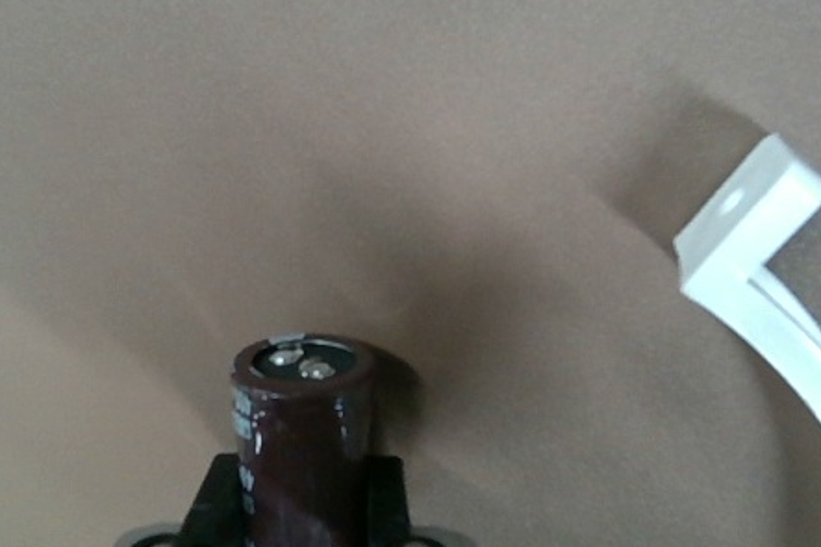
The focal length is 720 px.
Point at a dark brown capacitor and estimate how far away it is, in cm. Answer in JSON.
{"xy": [301, 386], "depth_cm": 14.0}
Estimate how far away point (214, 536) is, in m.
0.13
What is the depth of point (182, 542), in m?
0.12
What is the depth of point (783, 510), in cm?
14.4
